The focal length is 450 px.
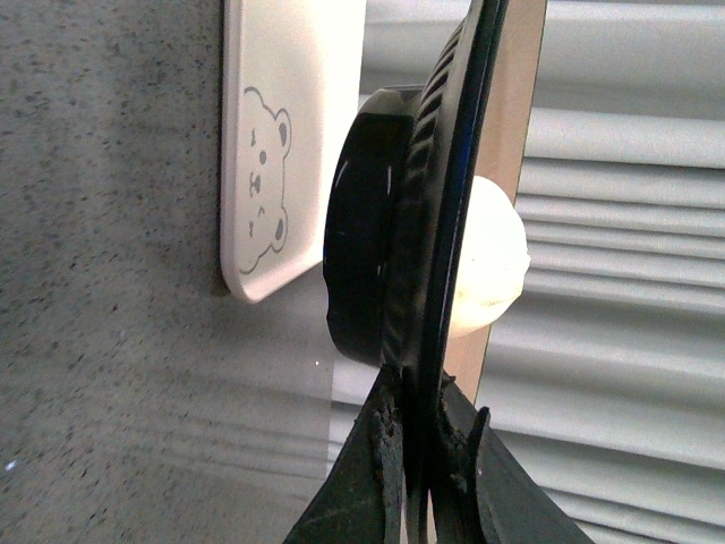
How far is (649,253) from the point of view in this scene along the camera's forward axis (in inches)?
19.85

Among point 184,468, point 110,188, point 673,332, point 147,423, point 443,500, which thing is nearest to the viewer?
point 443,500

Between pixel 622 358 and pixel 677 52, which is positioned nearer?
pixel 677 52

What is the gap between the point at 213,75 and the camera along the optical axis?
0.22 meters

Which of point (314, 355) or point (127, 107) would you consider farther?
point (314, 355)

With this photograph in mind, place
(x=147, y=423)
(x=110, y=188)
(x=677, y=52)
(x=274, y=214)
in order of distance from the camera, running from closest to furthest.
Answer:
(x=110, y=188)
(x=147, y=423)
(x=274, y=214)
(x=677, y=52)

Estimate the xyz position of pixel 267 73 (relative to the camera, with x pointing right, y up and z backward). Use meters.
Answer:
(-0.059, 0.126, -0.277)

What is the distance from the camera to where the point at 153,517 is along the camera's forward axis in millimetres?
216

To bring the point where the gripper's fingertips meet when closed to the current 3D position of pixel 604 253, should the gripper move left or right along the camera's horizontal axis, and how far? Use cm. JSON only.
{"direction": "right", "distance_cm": 26.5}

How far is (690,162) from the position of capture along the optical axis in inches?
18.80

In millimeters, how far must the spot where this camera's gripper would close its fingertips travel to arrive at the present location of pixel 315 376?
427

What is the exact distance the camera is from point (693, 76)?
468mm

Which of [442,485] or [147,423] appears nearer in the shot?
[442,485]

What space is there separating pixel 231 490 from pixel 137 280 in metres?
0.19

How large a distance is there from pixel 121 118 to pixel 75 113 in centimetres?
2.2

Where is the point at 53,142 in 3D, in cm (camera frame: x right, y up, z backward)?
(-9.5, 4.2, -13.7)

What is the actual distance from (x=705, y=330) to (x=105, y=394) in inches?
23.64

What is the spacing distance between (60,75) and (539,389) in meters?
0.57

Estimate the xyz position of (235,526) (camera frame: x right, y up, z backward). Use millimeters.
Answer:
(-93, -180, -323)

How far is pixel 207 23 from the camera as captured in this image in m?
0.21

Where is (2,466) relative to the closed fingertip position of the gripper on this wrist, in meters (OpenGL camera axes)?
(-0.115, -0.034, -0.032)

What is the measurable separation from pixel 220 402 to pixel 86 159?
0.17 m

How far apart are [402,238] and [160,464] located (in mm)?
189

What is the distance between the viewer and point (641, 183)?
0.48m

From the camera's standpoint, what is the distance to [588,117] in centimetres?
48.2

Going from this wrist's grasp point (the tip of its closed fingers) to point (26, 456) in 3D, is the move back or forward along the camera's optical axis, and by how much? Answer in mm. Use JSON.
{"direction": "forward", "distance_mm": 40}

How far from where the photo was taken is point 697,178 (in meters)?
0.48
